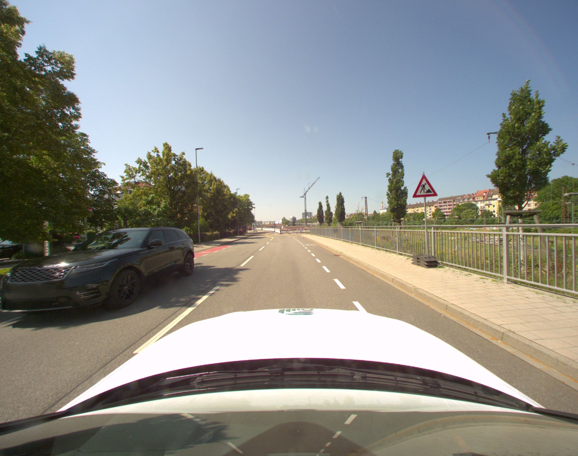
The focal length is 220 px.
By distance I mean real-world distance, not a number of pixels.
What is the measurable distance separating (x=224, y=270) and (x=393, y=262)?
6.22 m

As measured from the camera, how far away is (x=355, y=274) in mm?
6897

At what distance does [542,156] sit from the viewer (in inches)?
220

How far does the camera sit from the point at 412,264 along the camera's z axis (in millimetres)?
7366

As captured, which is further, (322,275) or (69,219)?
(69,219)

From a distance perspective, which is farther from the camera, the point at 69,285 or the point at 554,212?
the point at 554,212

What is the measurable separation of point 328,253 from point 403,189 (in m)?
5.97

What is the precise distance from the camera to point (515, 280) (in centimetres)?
518

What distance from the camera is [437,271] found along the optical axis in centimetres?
621

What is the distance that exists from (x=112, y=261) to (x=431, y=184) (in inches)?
346

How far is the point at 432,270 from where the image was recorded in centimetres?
642

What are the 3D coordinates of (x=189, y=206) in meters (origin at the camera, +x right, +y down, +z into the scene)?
(-11.36, -2.15, 23.72)

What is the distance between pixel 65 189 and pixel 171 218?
47.0ft

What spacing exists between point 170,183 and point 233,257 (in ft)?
51.2

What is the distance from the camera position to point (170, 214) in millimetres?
21954

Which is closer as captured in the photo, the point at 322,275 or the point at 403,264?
the point at 322,275

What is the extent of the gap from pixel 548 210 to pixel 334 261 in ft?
347

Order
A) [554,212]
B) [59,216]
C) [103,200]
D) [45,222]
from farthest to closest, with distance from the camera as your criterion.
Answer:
[554,212] > [103,200] > [45,222] > [59,216]

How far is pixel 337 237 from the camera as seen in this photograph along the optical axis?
21540 mm

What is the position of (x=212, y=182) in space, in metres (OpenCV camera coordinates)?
(-12.12, -6.53, 32.65)

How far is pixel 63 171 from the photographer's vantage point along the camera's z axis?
7.88 meters

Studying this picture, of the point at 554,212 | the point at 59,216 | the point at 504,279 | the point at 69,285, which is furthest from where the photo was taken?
the point at 554,212

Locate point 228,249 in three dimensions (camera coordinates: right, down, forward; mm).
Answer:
(-4993, 1734, 16630)
